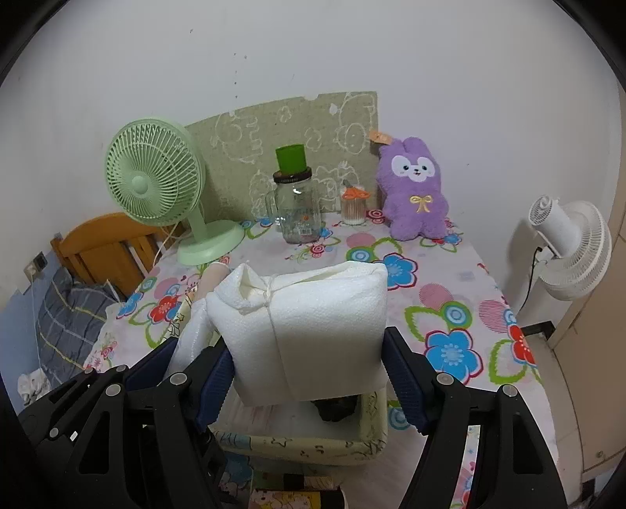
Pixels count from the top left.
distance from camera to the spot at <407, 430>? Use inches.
Approximately 7.2 in.
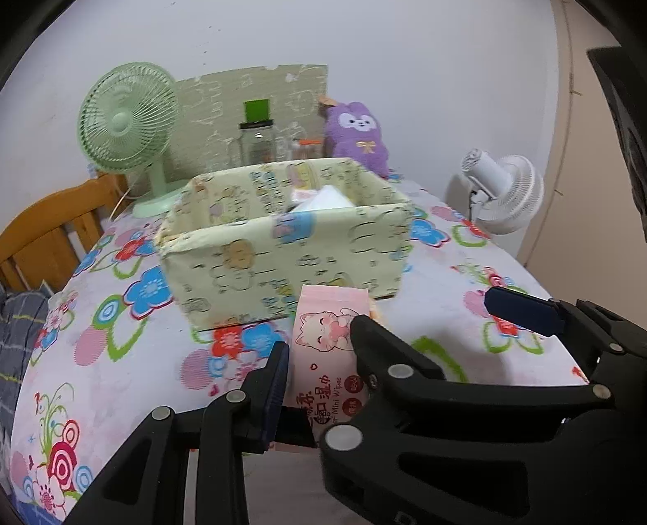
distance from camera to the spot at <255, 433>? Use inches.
Approximately 2.3 in.
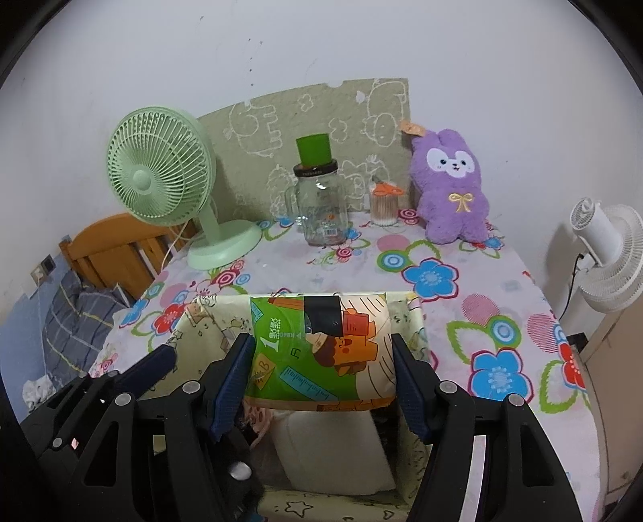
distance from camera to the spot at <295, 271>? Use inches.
Approximately 15.3 in.
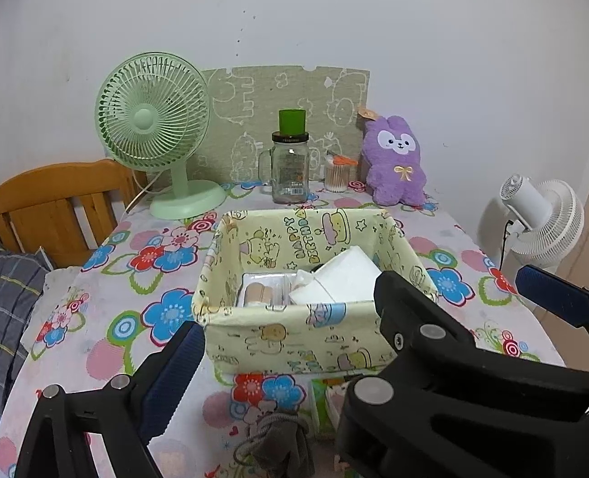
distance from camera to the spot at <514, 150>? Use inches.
Approximately 25.1 in.
